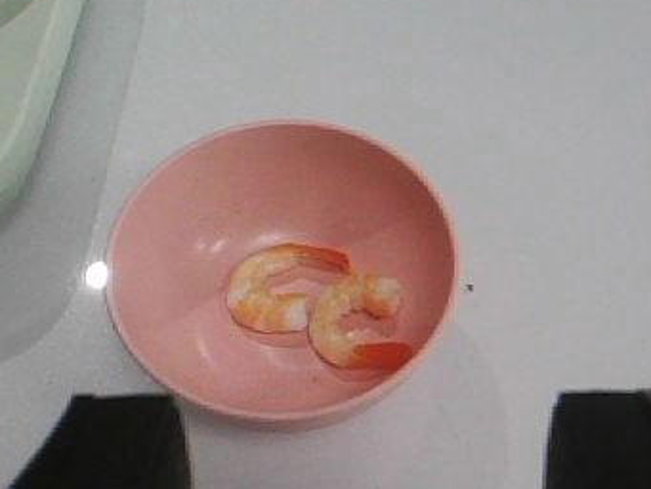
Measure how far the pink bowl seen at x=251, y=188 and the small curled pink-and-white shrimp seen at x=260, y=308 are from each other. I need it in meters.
0.052 m
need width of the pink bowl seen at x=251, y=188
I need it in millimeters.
131 mm
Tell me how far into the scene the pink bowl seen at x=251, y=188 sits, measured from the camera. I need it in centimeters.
40.4 cm
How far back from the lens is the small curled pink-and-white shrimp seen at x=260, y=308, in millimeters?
396 mm
